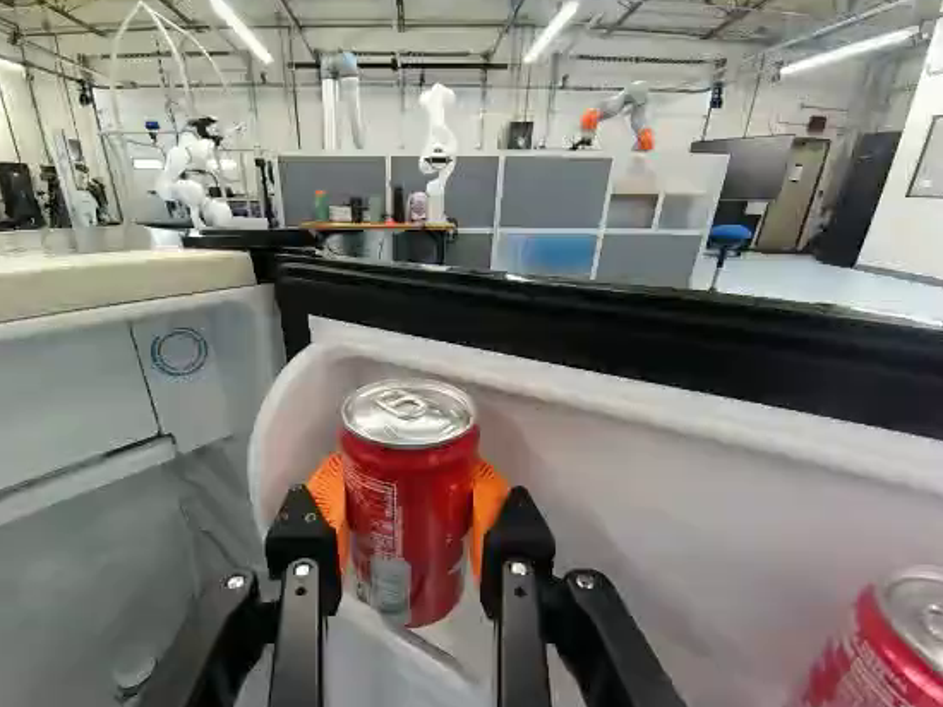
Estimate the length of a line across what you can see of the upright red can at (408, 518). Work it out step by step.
Physical span ~ 11.6 cm
Edge pixels: (408, 380), (408, 625)
Span in the image = 625 - 380 = 245 px
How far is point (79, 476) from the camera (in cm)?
30.8
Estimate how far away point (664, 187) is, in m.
3.225
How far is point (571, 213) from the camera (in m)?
3.300
